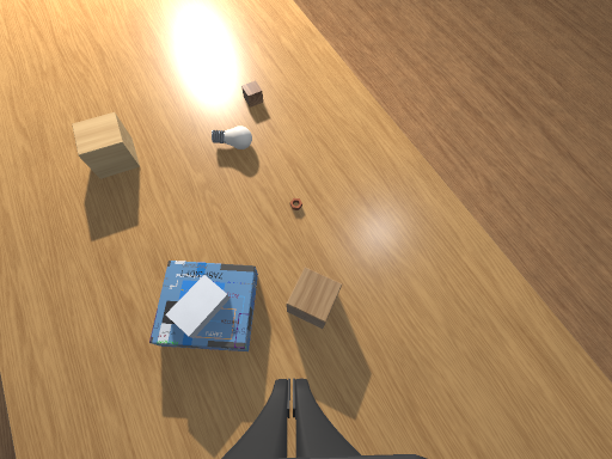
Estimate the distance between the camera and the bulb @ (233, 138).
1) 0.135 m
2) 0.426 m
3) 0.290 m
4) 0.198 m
2) 0.426 m
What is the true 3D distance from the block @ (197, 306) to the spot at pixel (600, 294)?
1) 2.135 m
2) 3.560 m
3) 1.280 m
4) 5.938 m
3) 1.280 m
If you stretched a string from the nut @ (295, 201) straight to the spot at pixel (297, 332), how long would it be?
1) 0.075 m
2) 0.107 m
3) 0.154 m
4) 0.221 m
3) 0.154 m
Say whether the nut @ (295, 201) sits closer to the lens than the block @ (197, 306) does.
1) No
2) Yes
1) No
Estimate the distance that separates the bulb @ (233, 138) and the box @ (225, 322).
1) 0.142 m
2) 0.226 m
2) 0.226 m
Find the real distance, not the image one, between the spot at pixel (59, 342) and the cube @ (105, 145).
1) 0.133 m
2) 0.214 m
2) 0.214 m
